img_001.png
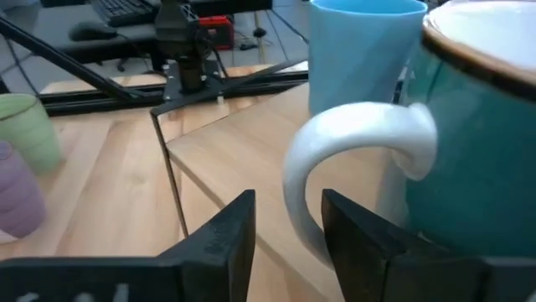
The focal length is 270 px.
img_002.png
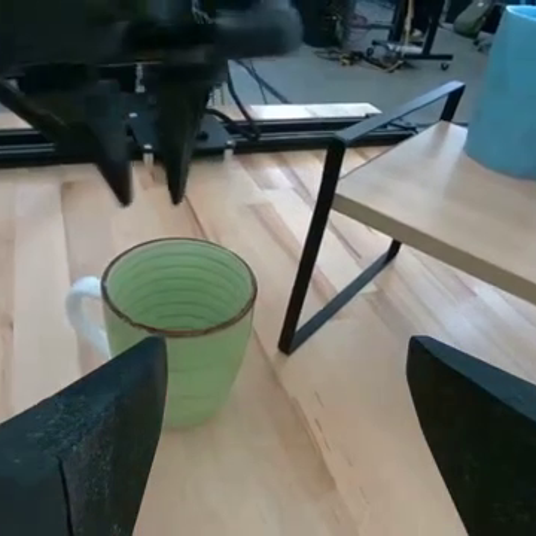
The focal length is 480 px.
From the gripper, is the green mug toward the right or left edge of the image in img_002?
Left

